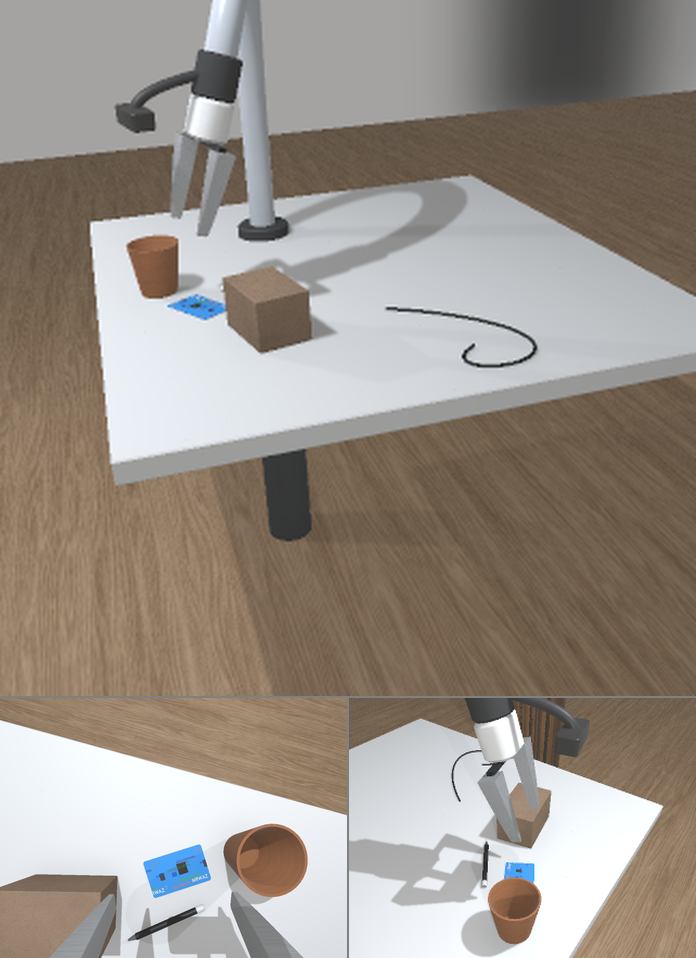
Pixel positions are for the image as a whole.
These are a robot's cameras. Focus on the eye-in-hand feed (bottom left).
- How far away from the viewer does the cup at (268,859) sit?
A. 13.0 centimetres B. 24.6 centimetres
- B.
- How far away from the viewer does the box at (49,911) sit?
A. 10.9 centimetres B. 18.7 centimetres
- B.
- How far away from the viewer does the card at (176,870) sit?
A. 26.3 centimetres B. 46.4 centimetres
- A.
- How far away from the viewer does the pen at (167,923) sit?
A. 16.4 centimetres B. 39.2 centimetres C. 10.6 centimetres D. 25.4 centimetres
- D.
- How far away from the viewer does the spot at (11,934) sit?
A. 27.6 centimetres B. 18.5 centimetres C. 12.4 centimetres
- B.
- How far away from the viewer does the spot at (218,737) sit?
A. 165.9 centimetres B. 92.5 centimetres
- B.
